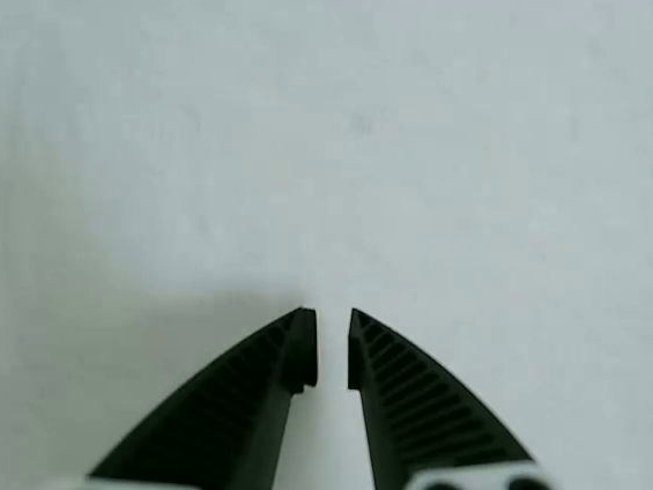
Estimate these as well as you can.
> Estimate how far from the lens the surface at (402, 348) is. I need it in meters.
0.118 m.
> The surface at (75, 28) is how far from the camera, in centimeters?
19.1 cm.
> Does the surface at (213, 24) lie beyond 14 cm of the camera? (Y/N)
Y.
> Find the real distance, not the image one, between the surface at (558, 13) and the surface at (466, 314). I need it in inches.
4.6 in.
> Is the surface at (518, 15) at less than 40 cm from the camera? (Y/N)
Y.
